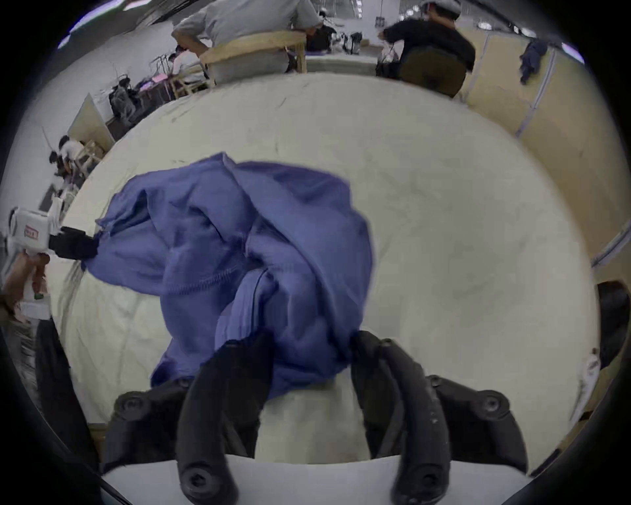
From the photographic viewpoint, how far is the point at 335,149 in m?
0.184

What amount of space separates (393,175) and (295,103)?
24.8 cm

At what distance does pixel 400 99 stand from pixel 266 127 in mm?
287

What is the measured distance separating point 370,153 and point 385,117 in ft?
0.400

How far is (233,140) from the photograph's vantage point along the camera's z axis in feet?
0.712

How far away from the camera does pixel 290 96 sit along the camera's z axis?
29.2 cm

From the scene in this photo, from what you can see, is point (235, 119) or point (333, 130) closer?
point (333, 130)

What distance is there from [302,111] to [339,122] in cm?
7.4

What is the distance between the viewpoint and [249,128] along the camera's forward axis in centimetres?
23.1

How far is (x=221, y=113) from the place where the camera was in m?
0.292

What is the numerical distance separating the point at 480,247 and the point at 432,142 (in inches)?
6.19

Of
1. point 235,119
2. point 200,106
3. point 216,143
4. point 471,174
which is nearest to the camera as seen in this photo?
point 471,174

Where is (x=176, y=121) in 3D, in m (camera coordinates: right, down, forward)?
(-0.399, -0.375, 0.344)

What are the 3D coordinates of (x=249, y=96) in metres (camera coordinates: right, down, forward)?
(-0.159, -0.376, 0.327)

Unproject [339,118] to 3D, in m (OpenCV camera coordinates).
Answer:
(0.034, -0.194, 0.223)

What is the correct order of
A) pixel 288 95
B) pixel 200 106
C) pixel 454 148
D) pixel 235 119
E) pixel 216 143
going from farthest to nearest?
1. pixel 200 106
2. pixel 288 95
3. pixel 235 119
4. pixel 216 143
5. pixel 454 148

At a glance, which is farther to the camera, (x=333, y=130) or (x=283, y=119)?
(x=283, y=119)

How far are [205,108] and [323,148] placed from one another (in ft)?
1.466

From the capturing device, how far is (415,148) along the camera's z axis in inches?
7.17

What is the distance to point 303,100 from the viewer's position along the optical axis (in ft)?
0.892

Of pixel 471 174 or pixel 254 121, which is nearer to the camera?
pixel 471 174

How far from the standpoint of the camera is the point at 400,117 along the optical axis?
0.226 metres

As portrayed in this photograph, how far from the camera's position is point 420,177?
159mm
